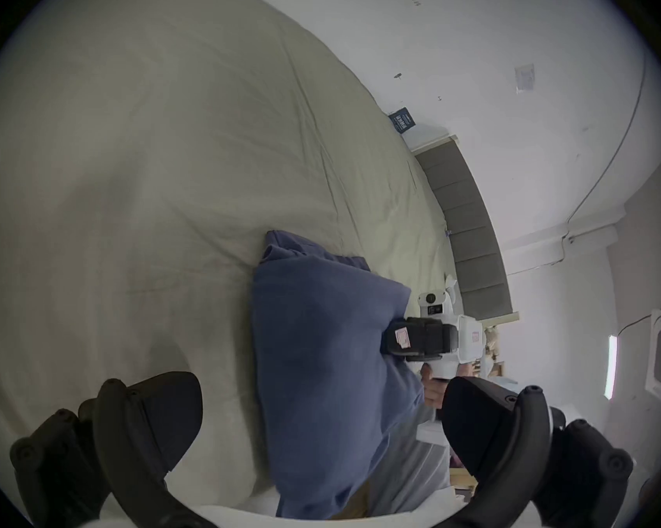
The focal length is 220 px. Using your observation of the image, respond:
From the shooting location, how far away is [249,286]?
0.136 m

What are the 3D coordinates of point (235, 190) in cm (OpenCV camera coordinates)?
(-6.8, -5.4, 14.5)

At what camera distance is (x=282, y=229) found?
0.568ft

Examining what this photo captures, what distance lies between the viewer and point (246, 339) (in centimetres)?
12.3

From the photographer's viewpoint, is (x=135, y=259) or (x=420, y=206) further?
(x=420, y=206)

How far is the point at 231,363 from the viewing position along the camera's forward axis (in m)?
0.111

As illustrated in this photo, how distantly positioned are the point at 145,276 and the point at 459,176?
1466 millimetres

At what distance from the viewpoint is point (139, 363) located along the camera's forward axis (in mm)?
70

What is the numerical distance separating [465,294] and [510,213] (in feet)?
5.343

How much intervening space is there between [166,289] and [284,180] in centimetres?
13.9

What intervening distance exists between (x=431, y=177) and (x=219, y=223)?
1414 millimetres

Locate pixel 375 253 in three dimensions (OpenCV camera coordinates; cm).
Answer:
(6.4, -1.6, 31.1)

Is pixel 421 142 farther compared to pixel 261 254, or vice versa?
pixel 421 142

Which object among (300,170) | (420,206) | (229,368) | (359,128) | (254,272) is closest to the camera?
(229,368)

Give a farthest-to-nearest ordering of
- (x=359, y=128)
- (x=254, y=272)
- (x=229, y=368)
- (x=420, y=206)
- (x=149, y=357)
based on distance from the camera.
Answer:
(x=420, y=206)
(x=359, y=128)
(x=254, y=272)
(x=229, y=368)
(x=149, y=357)

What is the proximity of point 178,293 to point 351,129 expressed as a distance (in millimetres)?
425

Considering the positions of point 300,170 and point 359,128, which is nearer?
point 300,170

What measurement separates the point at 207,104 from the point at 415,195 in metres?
0.730

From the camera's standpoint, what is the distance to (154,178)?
0.097m

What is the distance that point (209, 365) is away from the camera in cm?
10.0

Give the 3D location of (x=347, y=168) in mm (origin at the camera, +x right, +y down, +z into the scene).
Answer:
(26, -144, 313)

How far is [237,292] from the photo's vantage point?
128 mm

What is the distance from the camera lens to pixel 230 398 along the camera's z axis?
10.2 cm
